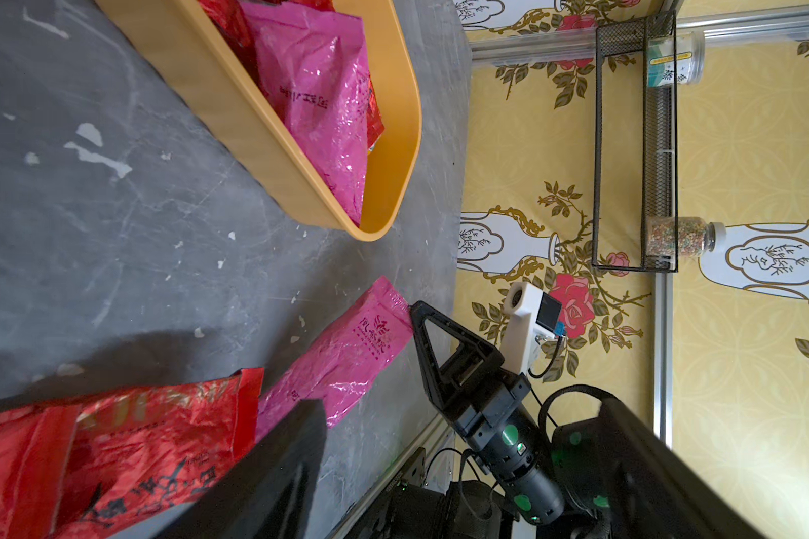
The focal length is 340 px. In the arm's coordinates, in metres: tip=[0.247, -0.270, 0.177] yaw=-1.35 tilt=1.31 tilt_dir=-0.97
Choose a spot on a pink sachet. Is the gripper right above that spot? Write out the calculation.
Pink sachet: pixel (336, 372)
Going straight down, the gripper lands at: (60, 344)
Error right in the picture: about 0.121 m
Error up in the picture: about -0.065 m
Picture right, in the arm's axes = (cos(yaw), sin(yaw)) = (cos(-1.35), sin(-1.35)) = (0.219, -0.976)
Picture up, in the arm's axes = (-sin(yaw), cos(yaw)) = (0.976, 0.219)
Move = error right * picture right + error up * picture up = 0.121 * (0.219, -0.976) + (-0.065) * (0.976, 0.219) = (-0.037, -0.132) m
New position = tip + move = (0.247, -0.270) + (-0.037, -0.132) = (0.210, -0.402) m
Length of the move = sqrt((-0.037)^2 + (-0.132)^2) = 0.137 m
Lined up (within 0.02 m)? 0.137 >= 0.02, so no
